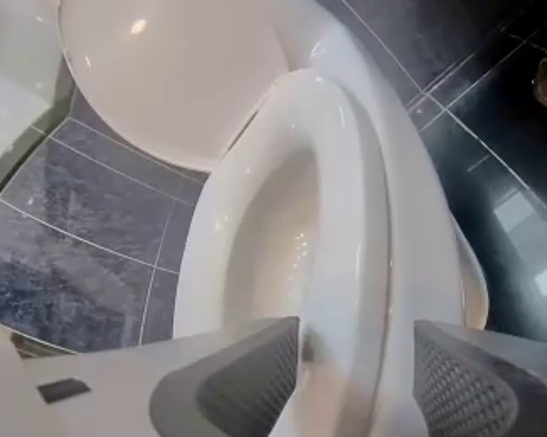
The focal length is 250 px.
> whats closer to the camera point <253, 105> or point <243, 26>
Point <243, 26>
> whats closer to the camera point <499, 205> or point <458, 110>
Point <499, 205>
